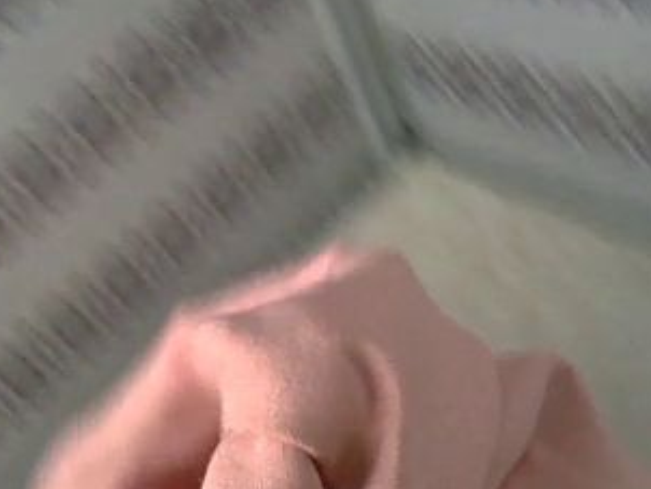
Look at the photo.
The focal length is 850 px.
Okay, the surface at [550, 31] versus the surface at [333, 67]: which one's closer to the camera? the surface at [550, 31]
From the camera's viewpoint, is the surface at [626, 322] closer in than the surface at [294, 65]? Answer yes or no. yes
In three-dimensional space, how far apart are the surface at [294, 65] and the surface at [333, 67]? 4.6 centimeters
Depth reading at the surface at [106, 253]? 70.6 centimeters
Q: distance between the surface at [225, 117] and the surface at [550, 31]? 27.1 centimeters
Tell me how far into the scene the surface at [225, 117] sits, measured from the camera. 73.5 centimeters
